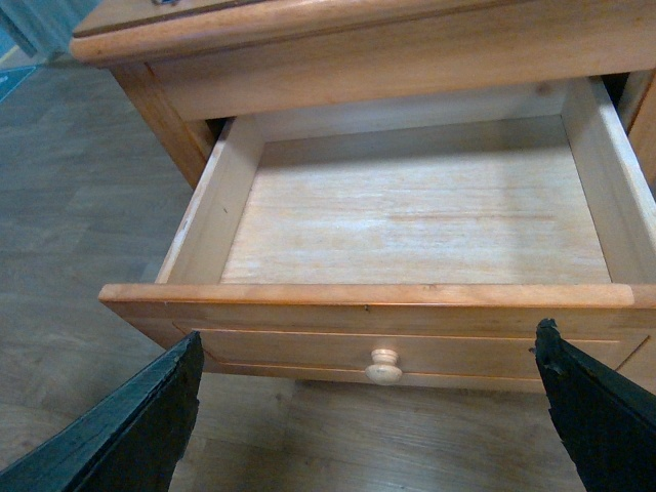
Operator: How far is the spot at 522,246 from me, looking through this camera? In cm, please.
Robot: 34.1 cm
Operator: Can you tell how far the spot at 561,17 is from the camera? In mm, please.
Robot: 260 mm
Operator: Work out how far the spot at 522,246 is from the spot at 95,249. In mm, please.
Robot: 951 mm
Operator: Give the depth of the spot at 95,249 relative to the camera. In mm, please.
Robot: 966 mm
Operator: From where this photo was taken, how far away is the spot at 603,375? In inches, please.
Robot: 3.2 in
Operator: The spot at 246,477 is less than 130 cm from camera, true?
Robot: yes
